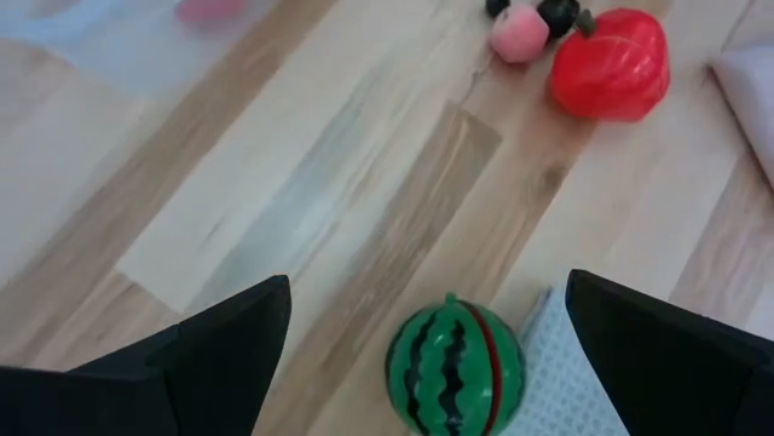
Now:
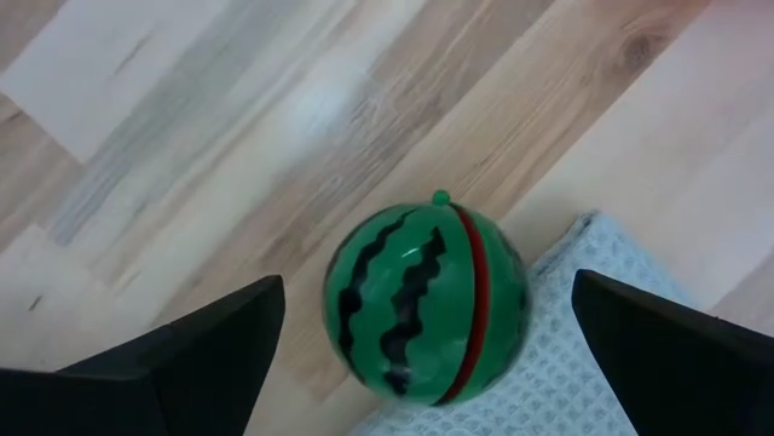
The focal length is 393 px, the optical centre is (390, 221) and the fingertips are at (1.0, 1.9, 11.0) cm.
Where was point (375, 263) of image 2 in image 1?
[424, 348]
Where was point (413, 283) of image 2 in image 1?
[448, 357]
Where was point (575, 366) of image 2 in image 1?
[564, 402]
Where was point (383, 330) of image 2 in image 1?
[439, 392]
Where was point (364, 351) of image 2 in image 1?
[427, 410]
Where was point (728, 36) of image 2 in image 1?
[603, 162]
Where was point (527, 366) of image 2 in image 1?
[531, 407]
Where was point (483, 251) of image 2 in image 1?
[488, 328]
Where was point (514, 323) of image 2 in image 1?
[516, 373]
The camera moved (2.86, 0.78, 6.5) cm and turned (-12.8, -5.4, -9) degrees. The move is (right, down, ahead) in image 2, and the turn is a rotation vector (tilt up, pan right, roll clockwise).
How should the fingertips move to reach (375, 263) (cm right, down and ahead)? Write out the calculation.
Match in image 1: (424, 348)
Lens distortion: small
With the camera's turn undone = (424, 348) rotated by (12.8, 5.4, 9) degrees = (446, 264)
Parallax in x = 446 - 375 = 71 px
Pixels from centre = 446 - 390 = 56 px
Depth = (focal length * move right - pixels from centre * move ahead) / parallax = (393 * 2.86 - 56 * 6.5) / 71 = (1123.98 - 364) / 71 = 759.98 / 71 = 10.7 cm
Right of the camera = (x - centre x) * depth / focal length = (375 - 390) * 10.7 / 393 = -0.4 cm
Down from the camera = (y - centre y) * depth / focal length = (263 - 221) * 10.7 / 393 = 1.1 cm
Offset = (right, down, depth) - fingertips = (-0.4, 1.1, 10.7) - (1.0, 1.9, 11.0) = (-1.4, -0.8, -0.3) cm
Would closing now pinch that exact spot? yes
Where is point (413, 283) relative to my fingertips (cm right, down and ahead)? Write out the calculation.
Match in image 1: (448, 357)
Lens distortion: small
With the camera's turn undone = (448, 357) rotated by (12.8, 5.4, 9) degrees = (468, 276)
Parallax in x = 468 - 413 = 55 px
Pixels from centre = 468 - 390 = 78 px
Depth = (focal length * move right - pixels from centre * move ahead) / parallax = (393 * 2.86 - 78 * 6.5) / 55 = (1123.98 - 507) / 55 = 616.98 / 55 = 11.2 cm
Right of the camera = (x - centre x) * depth / focal length = (413 - 390) * 11.2 / 393 = 0.7 cm
Down from the camera = (y - centre y) * depth / focal length = (283 - 221) * 11.2 / 393 = 1.8 cm
Offset = (right, down, depth) - fingertips = (0.7, 1.8, 11.2) - (1.0, 1.9, 11.0) = (-0.3, -0.1, 0.2) cm
Would closing now pinch that exact spot? yes
